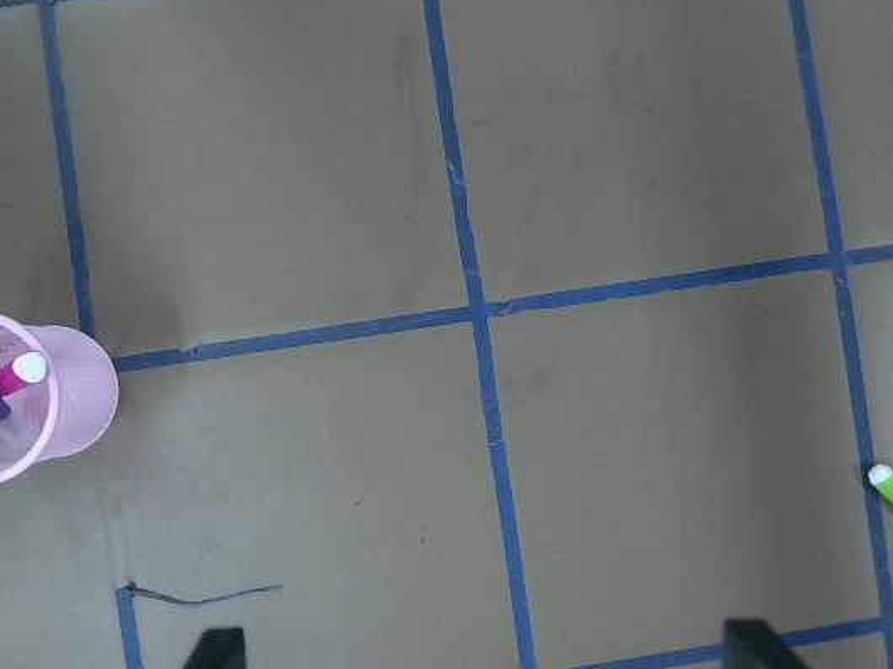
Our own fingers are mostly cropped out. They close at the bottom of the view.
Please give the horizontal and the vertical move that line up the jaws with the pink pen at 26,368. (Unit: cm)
left 20.4 cm, up 2.9 cm
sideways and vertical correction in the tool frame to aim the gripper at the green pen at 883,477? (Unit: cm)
right 28.2 cm, down 5.5 cm
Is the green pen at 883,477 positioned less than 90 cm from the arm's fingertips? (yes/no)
yes
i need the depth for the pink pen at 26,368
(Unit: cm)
37.9 cm
